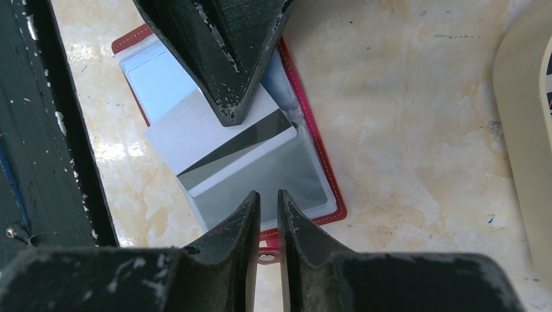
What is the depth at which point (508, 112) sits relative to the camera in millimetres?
136

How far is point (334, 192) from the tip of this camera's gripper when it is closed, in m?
0.053

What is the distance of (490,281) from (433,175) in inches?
6.07

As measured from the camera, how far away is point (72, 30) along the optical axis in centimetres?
18.2

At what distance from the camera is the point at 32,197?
0.760 feet

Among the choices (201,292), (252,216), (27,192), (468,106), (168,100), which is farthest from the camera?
(27,192)

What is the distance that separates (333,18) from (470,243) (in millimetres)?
163

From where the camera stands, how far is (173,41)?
0.411 feet

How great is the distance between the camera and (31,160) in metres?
0.220

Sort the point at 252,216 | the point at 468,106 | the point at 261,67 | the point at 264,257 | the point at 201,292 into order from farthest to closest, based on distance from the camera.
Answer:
the point at 264,257
the point at 468,106
the point at 261,67
the point at 252,216
the point at 201,292

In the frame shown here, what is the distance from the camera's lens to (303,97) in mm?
166

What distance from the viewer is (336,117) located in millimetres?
169

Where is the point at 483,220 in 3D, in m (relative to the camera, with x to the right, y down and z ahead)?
(0.129, 0.038, 0.172)

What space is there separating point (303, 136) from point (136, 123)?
4.64 inches

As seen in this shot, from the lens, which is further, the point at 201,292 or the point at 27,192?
the point at 27,192

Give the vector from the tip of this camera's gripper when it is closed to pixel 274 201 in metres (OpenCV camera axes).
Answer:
(0.003, 0.007, 0.028)

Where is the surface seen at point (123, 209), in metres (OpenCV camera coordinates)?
(-0.122, 0.041, 0.222)

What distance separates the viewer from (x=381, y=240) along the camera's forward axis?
189 millimetres

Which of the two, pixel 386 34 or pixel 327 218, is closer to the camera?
pixel 386 34

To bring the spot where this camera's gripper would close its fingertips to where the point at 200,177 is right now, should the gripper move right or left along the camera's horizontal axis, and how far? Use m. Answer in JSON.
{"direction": "left", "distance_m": 0.045}

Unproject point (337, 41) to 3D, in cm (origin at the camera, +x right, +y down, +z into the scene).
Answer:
(3.4, -6.4, 15.5)

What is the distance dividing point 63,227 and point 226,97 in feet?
0.662

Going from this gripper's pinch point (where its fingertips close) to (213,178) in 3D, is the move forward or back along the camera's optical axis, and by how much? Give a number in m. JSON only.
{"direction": "forward", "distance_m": 0.031}

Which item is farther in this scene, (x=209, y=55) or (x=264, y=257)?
(x=264, y=257)

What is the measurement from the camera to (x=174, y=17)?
0.399ft

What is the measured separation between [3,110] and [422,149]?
0.971ft
